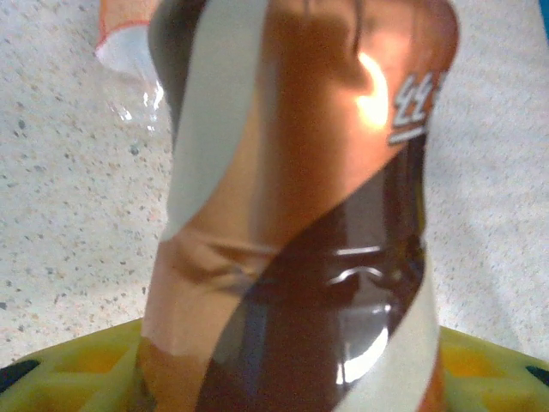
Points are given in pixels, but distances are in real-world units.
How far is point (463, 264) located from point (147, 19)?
1.198ft

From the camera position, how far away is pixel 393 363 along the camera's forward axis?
5.4cm

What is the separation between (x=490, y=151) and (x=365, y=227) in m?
0.444

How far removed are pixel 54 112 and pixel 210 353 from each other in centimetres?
21.6

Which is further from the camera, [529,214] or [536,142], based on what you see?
[536,142]

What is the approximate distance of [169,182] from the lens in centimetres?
23.4

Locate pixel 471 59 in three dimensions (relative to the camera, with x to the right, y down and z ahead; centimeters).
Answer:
(25.8, -19.1, 43.2)

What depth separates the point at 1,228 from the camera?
18.7 centimetres

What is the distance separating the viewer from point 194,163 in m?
0.061

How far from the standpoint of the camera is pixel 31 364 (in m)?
0.062

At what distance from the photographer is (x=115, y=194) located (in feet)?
0.709

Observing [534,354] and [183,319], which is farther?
[534,354]

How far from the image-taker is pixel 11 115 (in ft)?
0.647

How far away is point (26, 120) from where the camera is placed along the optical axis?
0.200 metres

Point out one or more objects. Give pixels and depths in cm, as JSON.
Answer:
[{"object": "brown bottle", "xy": [292, 215], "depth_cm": 5.8}]

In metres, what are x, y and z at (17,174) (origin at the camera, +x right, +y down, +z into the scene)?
(-0.151, -0.018, 0.194)

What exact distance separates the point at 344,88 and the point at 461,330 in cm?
36.4

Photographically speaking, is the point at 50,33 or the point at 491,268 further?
the point at 491,268
